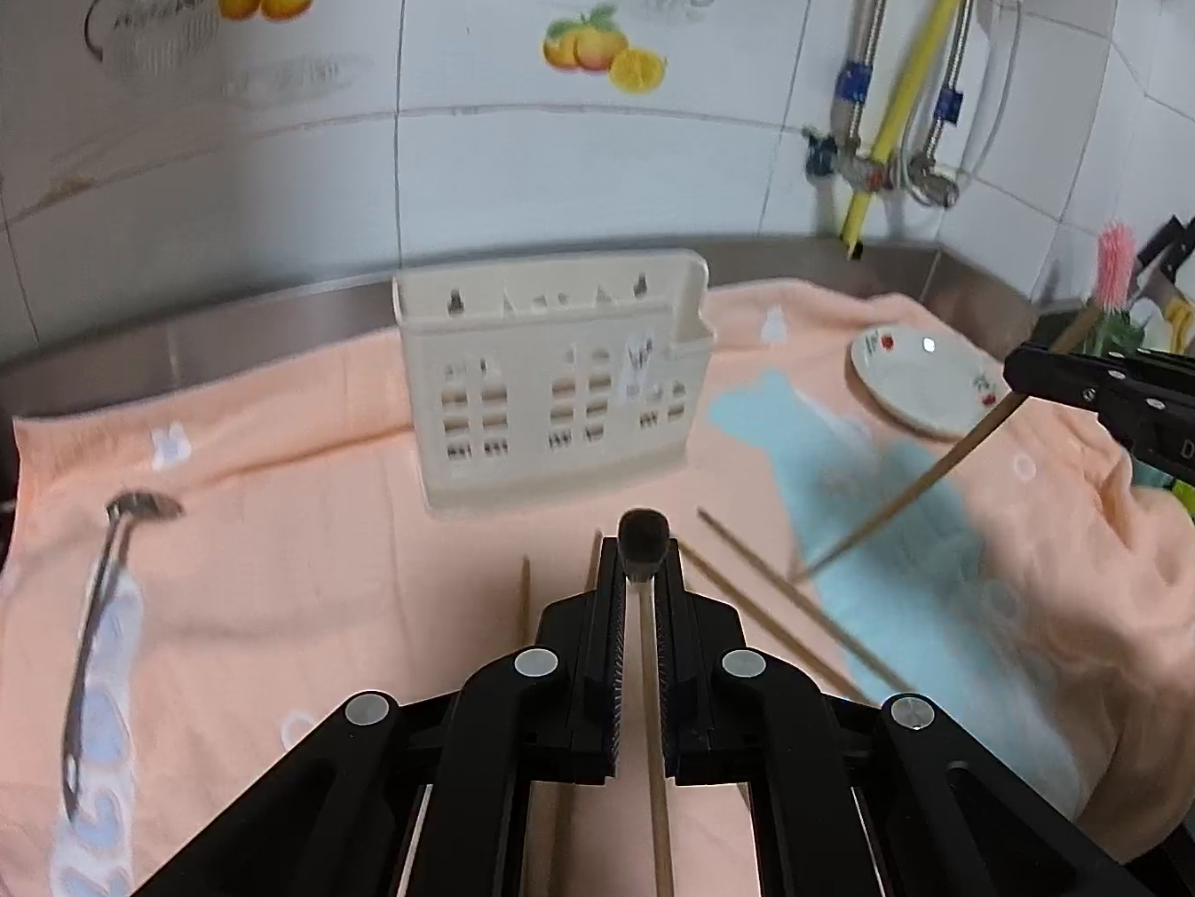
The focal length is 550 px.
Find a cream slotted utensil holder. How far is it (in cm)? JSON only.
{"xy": [552, 385], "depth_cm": 29.9}
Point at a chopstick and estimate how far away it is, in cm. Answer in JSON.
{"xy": [660, 803], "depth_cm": 21.2}
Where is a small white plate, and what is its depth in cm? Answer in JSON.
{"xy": [921, 381], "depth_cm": 53.8}
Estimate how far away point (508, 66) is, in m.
0.310
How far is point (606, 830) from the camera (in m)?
0.199
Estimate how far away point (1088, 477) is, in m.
0.435
